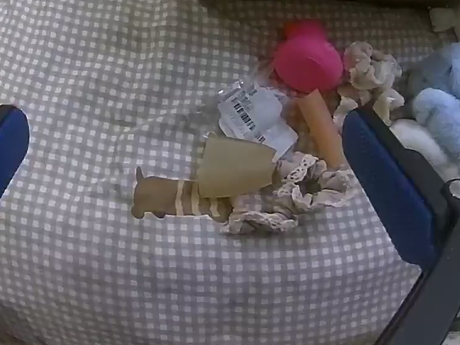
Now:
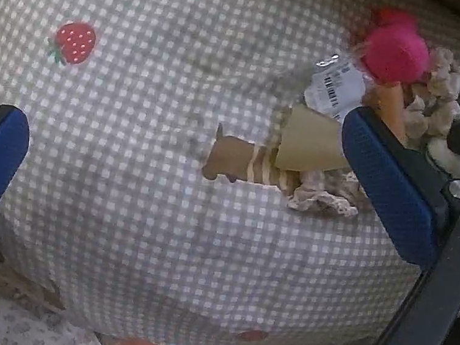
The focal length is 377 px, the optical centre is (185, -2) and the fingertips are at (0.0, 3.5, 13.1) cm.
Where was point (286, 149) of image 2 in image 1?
[206, 179]
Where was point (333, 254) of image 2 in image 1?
[289, 270]
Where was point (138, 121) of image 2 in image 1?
[69, 178]
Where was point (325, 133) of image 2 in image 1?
[248, 156]
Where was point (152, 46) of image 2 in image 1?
[70, 112]
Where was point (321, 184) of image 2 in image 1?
[258, 204]
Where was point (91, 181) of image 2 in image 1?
[38, 235]
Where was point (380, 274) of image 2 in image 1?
[355, 281]
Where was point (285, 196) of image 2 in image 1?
[219, 223]
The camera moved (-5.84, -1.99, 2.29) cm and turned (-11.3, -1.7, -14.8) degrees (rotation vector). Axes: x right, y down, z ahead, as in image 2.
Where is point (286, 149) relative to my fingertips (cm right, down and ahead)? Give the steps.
Match in image 1: (206, 179)
Lens distortion: too large to triangulate
Depth by eye ≈ 19.0 cm
Right of the camera ≈ 5.5 cm
Down from the camera ≈ 8.3 cm
Offset = (right, down, depth) − fingertips = (5.5, 8.3, 19.0) − (0.0, 3.5, 13.1) = (5.5, 4.8, 5.9) cm
If I closed now, would that point be between the fingertips? no
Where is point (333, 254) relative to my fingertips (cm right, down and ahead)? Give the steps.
Match in image 1: (289, 270)
Lens distortion: too large to triangulate
Depth by eye ≈ 17.0 cm
Right of the camera ≈ 8.7 cm
Down from the camera ≈ 15.0 cm
Offset = (right, down, depth) − fingertips = (8.7, 15.0, 17.0) − (0.0, 3.5, 13.1) = (8.7, 11.5, 3.9) cm
If I closed now, would that point be between the fingertips? no
